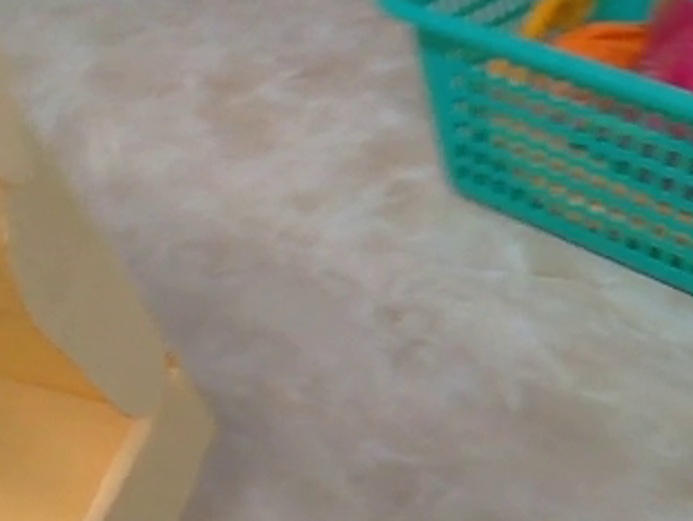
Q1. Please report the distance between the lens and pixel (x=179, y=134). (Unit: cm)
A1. 51.9 cm.

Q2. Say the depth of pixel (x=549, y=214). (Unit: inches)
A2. 16.8 in.

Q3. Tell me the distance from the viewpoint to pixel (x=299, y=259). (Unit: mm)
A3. 420 mm.

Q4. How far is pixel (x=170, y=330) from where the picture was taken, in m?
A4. 0.378 m.

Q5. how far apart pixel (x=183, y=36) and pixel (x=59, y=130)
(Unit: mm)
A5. 146 mm.

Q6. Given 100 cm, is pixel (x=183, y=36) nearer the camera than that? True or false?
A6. True.

